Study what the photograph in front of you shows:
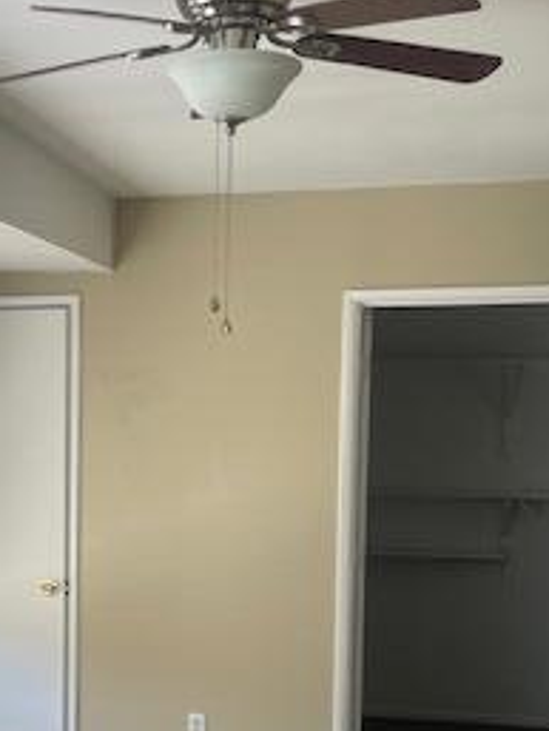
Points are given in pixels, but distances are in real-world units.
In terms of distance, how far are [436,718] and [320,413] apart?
274 cm

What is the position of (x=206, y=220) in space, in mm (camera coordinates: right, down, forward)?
(-266, -540, 5180)

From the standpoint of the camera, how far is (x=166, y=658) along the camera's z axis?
16.7ft

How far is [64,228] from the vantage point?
4562mm

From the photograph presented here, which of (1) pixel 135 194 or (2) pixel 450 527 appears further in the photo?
(2) pixel 450 527

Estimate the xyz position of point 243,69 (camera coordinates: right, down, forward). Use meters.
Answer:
(-0.06, -0.54, 2.59)

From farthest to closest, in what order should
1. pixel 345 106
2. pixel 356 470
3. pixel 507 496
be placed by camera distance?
1. pixel 507 496
2. pixel 356 470
3. pixel 345 106

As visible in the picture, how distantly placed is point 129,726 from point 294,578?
0.90 meters

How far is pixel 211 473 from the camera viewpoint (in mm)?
5117

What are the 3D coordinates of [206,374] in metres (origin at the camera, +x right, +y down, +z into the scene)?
(-0.26, 0.04, 5.14)

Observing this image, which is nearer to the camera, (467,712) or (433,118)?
(433,118)

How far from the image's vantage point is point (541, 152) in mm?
4513

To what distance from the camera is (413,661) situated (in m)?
7.15

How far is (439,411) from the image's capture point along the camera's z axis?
283 inches

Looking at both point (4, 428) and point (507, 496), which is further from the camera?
point (507, 496)

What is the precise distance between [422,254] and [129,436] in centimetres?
129

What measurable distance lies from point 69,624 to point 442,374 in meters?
2.79

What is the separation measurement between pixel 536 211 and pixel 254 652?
1901 mm

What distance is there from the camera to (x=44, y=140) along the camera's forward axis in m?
4.22

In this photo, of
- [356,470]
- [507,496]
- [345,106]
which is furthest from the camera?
[507,496]

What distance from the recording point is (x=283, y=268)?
201 inches

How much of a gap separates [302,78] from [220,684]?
8.21 ft

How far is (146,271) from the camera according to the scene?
17.1 ft
